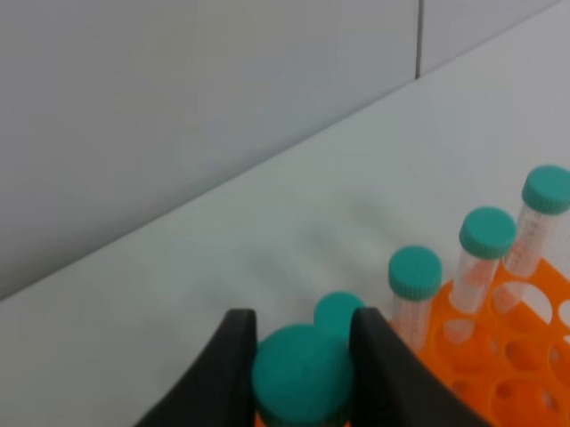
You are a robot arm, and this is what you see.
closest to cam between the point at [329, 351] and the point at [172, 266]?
That's the point at [329, 351].
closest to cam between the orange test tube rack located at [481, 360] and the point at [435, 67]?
That's the orange test tube rack located at [481, 360].
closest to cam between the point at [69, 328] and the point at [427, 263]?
That's the point at [427, 263].
